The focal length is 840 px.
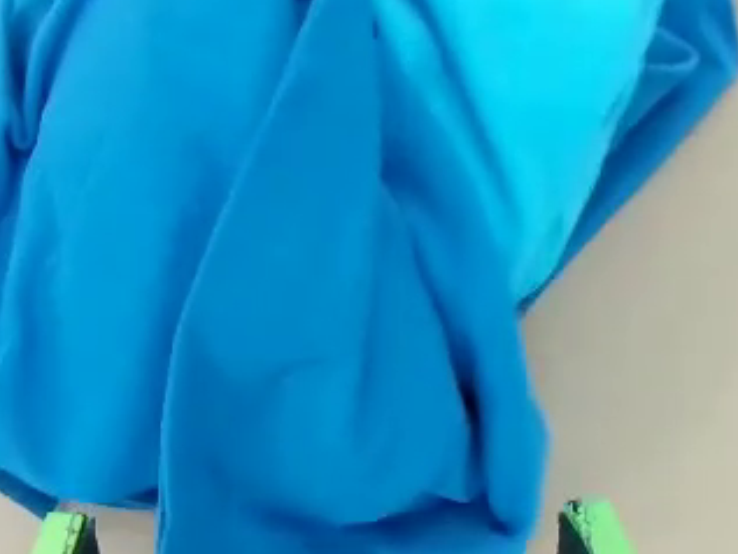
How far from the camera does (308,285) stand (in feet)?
0.70

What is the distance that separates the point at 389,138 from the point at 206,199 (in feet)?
0.17

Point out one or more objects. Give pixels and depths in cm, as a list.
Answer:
- blue clothes (287, 210): 20.9 cm

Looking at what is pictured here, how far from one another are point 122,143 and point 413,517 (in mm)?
149

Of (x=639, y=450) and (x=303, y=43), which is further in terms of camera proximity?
(x=639, y=450)

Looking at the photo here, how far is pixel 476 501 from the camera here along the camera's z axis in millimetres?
267

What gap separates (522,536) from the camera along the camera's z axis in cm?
26.9

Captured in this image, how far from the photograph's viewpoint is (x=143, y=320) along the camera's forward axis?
8.54 inches

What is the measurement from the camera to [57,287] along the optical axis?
0.22 m

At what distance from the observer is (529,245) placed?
0.836 feet

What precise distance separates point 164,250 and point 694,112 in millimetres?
228

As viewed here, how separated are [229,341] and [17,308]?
2.44 inches

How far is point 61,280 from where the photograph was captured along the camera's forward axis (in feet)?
0.71

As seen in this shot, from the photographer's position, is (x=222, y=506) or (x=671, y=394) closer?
(x=222, y=506)

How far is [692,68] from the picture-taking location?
0.31m

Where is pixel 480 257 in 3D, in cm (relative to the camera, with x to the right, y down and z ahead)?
(3.1, -0.6, 23.6)

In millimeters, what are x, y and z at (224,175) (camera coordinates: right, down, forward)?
(-37, -26, 216)

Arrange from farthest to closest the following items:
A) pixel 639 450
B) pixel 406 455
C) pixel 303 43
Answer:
1. pixel 639 450
2. pixel 406 455
3. pixel 303 43
